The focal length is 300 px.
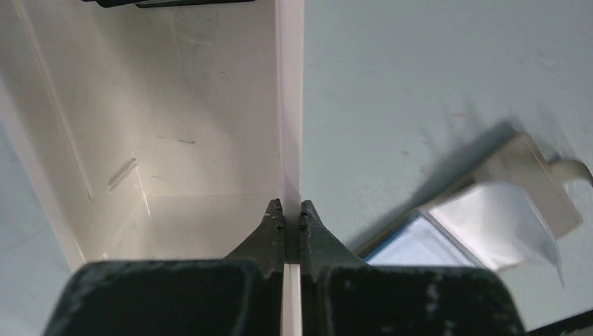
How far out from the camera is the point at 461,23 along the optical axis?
0.15 metres

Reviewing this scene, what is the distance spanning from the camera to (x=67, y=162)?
0.416 feet

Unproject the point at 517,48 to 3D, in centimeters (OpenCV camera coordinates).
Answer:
(11.6, -6.3, 15.8)

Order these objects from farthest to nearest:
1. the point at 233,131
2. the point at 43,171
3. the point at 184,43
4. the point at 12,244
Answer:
the point at 12,244
the point at 233,131
the point at 184,43
the point at 43,171

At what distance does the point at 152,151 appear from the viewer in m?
0.17

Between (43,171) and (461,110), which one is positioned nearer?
(43,171)

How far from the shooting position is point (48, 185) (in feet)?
0.40

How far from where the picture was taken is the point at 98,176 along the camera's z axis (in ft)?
0.47

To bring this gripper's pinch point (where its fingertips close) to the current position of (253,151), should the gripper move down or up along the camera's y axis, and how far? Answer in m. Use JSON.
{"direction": "up", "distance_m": 0.029}

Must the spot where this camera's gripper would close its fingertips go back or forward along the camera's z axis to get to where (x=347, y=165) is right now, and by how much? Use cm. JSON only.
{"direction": "forward", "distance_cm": 3.4}

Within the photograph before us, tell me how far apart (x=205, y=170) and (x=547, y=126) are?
20.7 cm

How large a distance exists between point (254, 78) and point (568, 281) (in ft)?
0.99

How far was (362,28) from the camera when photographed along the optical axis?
148mm

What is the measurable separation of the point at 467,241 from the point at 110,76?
239 mm

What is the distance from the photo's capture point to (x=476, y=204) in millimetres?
192

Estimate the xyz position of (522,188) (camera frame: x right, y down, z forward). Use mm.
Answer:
(149, 13, 198)

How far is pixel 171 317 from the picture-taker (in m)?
0.03

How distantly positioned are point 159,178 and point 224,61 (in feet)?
0.26

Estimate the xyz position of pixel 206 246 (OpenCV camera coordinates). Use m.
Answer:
(-0.056, 0.048, 0.184)

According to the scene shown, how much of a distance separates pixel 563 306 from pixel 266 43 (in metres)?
0.33

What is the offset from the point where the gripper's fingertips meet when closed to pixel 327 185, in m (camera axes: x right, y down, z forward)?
(0.020, -0.009, 0.039)

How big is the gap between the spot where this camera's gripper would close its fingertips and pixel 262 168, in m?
0.04

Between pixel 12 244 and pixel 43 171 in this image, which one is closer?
pixel 43 171

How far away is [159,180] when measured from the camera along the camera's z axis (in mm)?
177

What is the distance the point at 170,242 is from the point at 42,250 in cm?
9.2

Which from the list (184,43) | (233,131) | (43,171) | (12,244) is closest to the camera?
(43,171)

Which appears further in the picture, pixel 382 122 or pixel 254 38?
pixel 382 122
